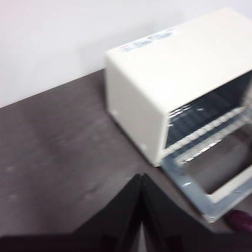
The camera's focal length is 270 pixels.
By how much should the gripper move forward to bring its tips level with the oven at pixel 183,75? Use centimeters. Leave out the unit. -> 40
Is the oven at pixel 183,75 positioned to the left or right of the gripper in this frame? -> right
